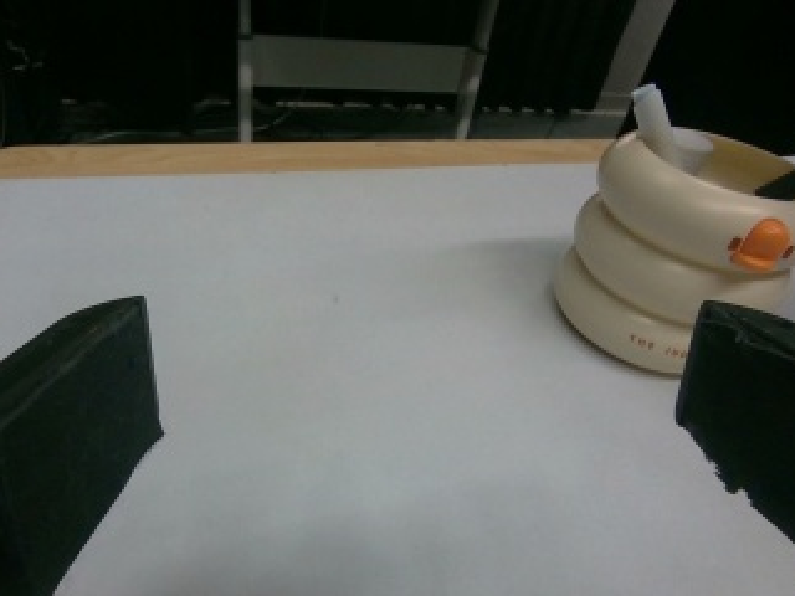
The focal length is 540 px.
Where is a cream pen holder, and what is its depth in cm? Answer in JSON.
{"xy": [684, 242], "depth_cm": 23.0}
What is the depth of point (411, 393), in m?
0.244
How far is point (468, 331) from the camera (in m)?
0.282
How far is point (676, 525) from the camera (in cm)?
20.9
